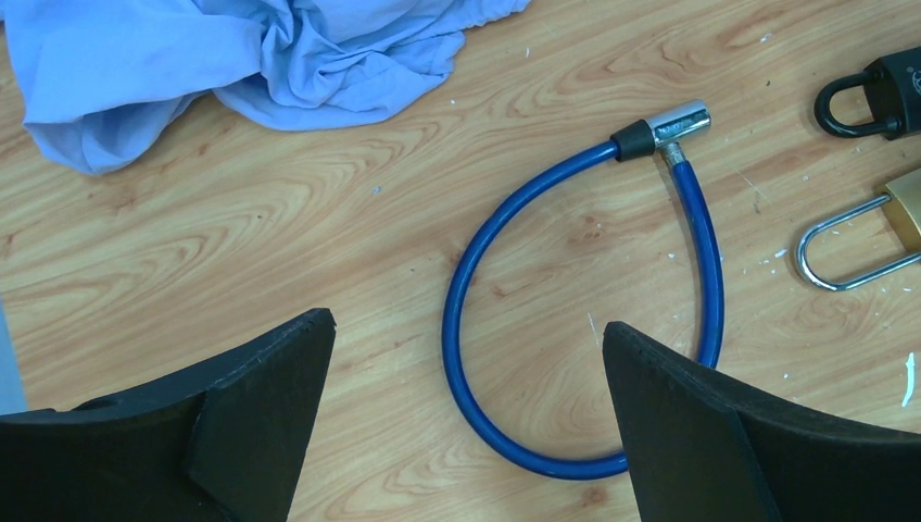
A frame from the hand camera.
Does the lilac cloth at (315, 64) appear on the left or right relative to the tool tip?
left
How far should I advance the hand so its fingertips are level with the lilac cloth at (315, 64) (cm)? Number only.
22.2
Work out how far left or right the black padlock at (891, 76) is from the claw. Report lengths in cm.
26.2 to the right
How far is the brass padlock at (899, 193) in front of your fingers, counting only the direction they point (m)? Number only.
0.145
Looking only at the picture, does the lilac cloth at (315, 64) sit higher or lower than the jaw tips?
higher
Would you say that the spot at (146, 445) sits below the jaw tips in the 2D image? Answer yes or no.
yes
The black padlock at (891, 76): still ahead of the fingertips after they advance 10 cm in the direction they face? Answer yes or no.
yes
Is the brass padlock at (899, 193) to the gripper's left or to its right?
right
